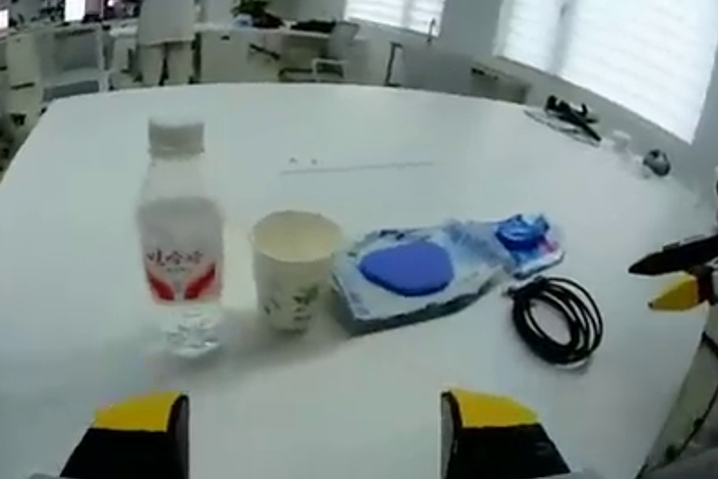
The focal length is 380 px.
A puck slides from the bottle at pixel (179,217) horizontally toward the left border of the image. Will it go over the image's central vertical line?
no
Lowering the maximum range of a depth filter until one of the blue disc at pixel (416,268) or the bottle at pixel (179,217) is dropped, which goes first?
the blue disc
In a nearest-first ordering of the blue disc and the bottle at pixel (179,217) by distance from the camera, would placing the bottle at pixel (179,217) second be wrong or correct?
wrong
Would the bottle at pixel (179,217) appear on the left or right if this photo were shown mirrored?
right
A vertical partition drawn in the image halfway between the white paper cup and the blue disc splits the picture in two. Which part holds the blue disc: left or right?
right
